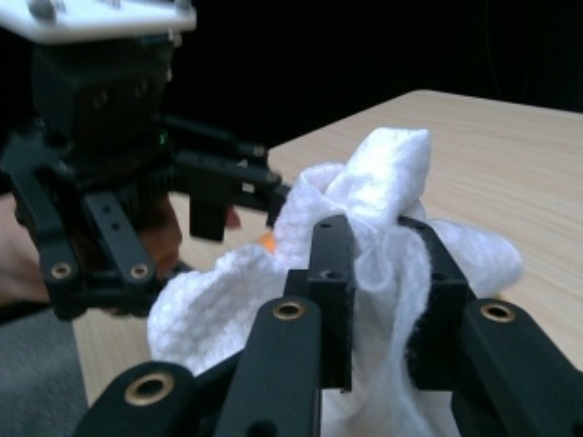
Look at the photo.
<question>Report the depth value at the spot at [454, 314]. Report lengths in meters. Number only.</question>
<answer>0.071</answer>
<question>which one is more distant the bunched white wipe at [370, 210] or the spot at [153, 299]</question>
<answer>spot at [153, 299]</answer>
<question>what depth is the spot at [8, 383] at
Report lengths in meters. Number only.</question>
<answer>1.250</answer>
